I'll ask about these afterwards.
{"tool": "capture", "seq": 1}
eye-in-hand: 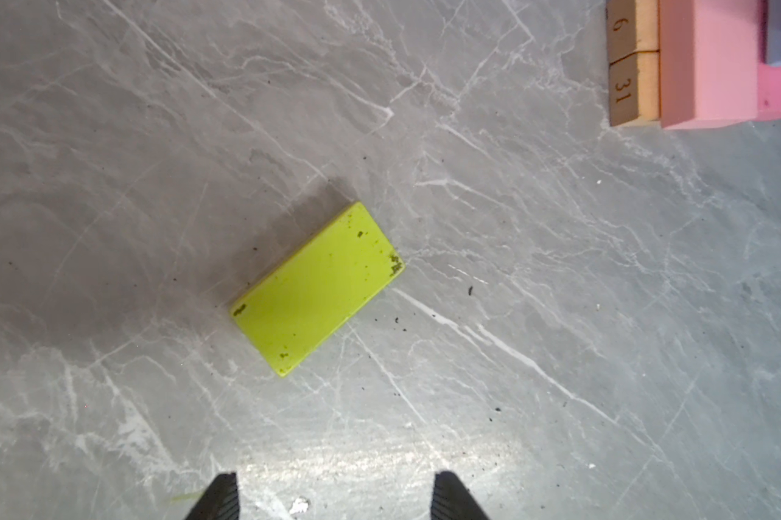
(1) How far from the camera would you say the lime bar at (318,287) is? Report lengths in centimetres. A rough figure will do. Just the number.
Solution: 15
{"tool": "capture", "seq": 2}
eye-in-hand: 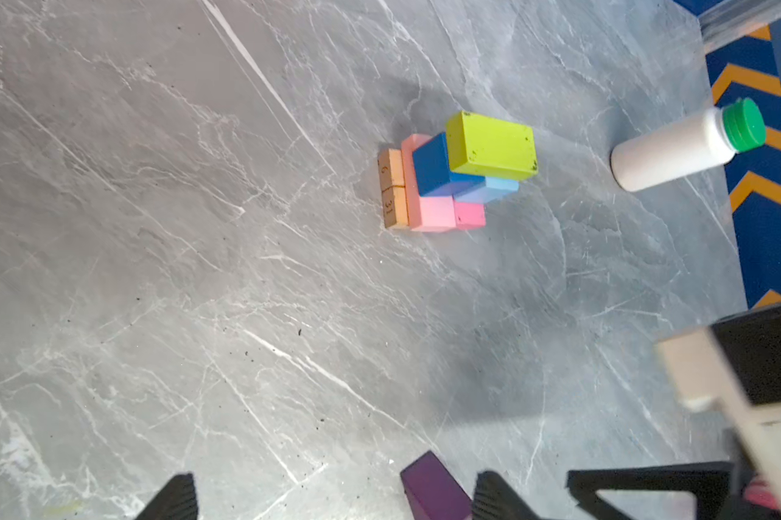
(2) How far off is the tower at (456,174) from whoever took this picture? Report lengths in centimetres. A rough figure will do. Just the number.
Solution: 25
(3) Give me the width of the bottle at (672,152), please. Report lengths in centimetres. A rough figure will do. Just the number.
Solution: 5
